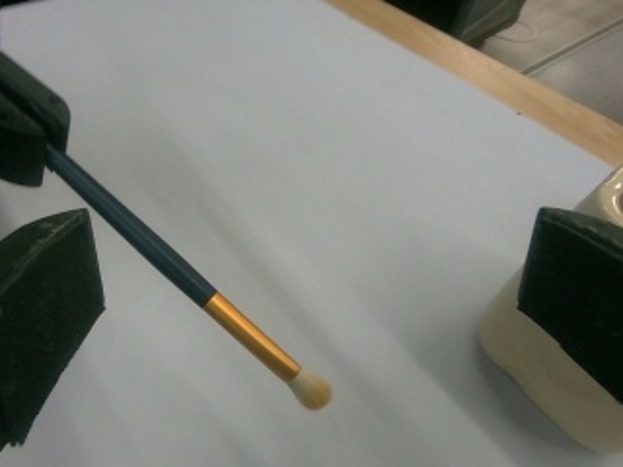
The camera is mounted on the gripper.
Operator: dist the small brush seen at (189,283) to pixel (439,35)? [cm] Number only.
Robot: 46.4
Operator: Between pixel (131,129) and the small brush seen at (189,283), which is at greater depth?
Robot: pixel (131,129)
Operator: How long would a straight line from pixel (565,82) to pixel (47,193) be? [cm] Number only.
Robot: 201.9
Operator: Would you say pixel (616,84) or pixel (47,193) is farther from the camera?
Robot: pixel (616,84)
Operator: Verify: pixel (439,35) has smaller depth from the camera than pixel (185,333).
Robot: no
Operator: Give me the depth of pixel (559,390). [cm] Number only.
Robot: 19.1
